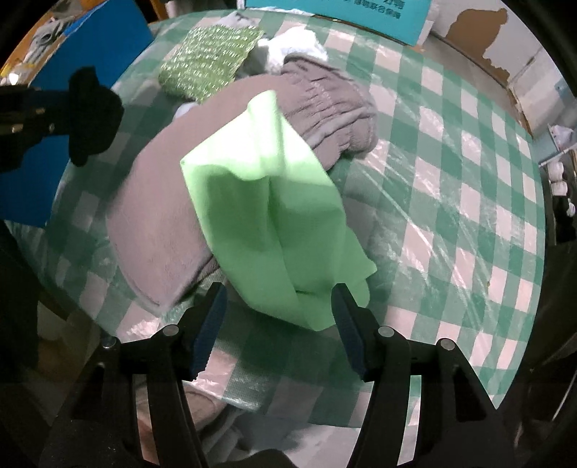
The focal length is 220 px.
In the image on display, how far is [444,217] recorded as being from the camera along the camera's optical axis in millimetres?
160

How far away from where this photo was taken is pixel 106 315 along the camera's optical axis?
0.131m

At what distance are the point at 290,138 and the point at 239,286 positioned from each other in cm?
8.8

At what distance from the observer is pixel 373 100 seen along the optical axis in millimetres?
117

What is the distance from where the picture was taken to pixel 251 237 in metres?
0.118

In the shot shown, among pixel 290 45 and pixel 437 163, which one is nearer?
pixel 290 45

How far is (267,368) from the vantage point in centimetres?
12.6

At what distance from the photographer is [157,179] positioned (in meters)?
0.118

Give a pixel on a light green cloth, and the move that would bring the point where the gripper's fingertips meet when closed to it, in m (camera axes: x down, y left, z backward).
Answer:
[273,223], offset (-0.041, 0.004, 0.007)

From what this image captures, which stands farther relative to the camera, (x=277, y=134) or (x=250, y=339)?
(x=250, y=339)

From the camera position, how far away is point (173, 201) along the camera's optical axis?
4.60 inches

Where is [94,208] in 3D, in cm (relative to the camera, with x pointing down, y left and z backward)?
(-2.3, 17.4, -15.4)

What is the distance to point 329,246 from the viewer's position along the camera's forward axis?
0.417ft

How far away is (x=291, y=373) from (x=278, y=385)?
0.012 meters

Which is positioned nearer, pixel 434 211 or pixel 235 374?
pixel 235 374

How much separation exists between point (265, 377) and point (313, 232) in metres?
0.098

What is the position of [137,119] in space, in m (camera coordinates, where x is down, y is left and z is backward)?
(-0.114, 0.144, -0.170)

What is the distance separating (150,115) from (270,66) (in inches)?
4.93
